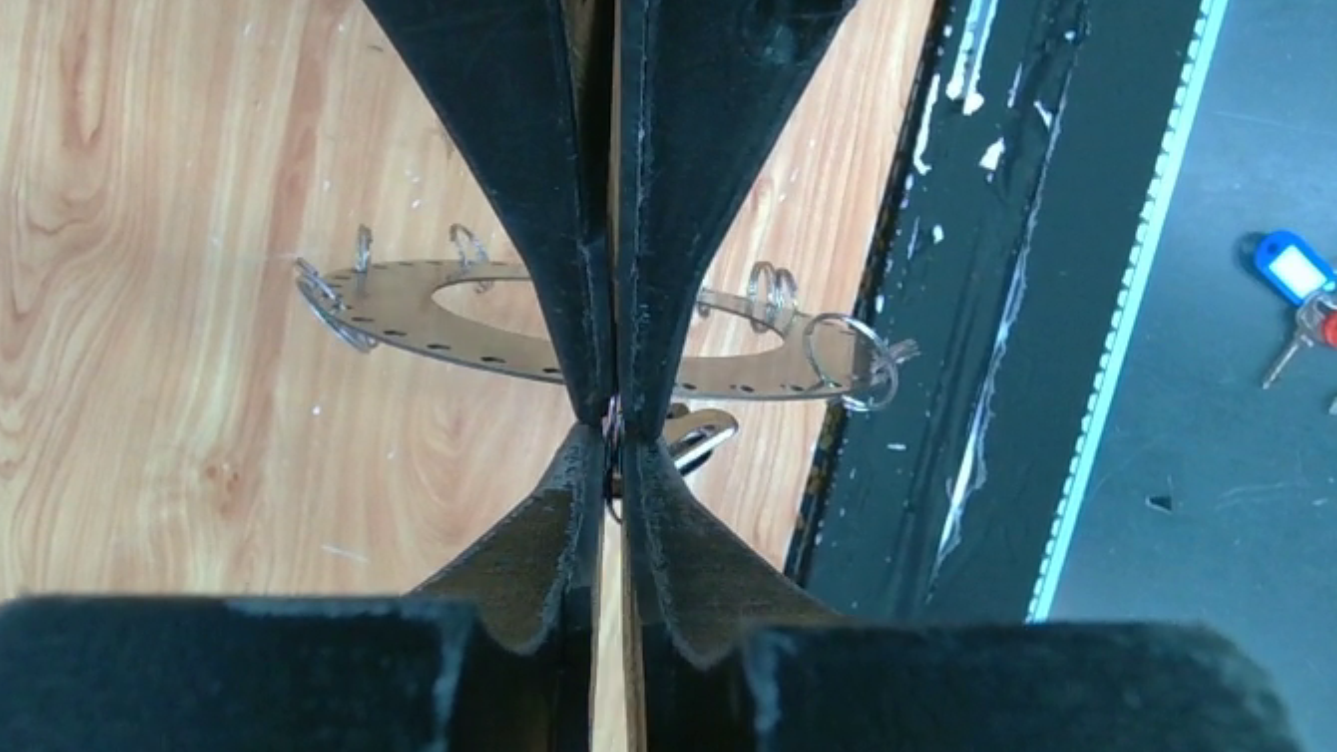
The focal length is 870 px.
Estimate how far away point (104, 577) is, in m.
0.409
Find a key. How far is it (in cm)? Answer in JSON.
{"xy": [1292, 266], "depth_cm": 41.6}
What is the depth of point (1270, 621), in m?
0.451
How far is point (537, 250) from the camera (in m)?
0.101
